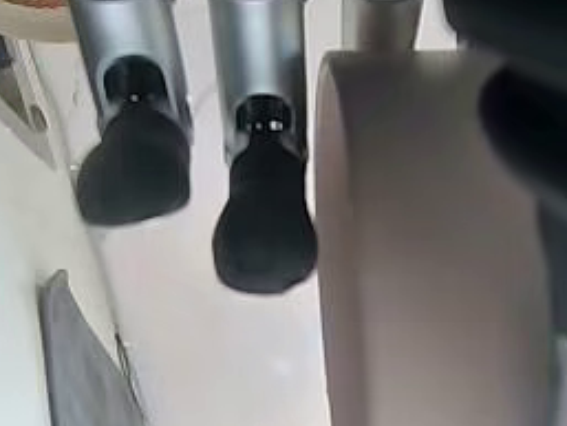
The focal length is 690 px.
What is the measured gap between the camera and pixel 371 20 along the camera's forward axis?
5.52 inches

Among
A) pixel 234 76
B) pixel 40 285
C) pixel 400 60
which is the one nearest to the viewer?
pixel 400 60

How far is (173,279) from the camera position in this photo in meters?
0.800

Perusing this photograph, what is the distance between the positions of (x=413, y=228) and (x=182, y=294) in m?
0.725

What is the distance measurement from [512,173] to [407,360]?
0.035 meters

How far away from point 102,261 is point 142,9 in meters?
0.702

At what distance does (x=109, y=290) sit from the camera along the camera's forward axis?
2.607ft

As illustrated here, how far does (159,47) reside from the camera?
0.130 metres

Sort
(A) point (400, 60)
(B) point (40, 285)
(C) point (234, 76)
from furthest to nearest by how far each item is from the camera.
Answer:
(B) point (40, 285) > (C) point (234, 76) > (A) point (400, 60)

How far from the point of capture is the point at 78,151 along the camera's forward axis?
32.15 inches

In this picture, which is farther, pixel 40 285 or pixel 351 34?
pixel 40 285

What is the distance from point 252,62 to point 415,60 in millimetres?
43

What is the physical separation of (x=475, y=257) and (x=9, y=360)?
0.380m

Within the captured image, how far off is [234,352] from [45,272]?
0.277 meters

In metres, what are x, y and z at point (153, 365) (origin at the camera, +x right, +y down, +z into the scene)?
(-0.146, 0.173, 0.782)

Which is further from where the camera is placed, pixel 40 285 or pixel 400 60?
pixel 40 285

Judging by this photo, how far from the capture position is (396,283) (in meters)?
0.093

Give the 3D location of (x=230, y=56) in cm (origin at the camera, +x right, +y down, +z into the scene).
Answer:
(-1.0, -3.0, 13.8)

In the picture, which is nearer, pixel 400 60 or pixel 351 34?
pixel 400 60

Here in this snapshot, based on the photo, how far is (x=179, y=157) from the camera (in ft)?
0.415

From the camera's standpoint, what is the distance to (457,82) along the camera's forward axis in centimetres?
9.7

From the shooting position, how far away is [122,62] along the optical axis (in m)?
0.129

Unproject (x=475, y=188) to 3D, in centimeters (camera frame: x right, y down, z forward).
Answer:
(2.6, -0.3, 9.1)
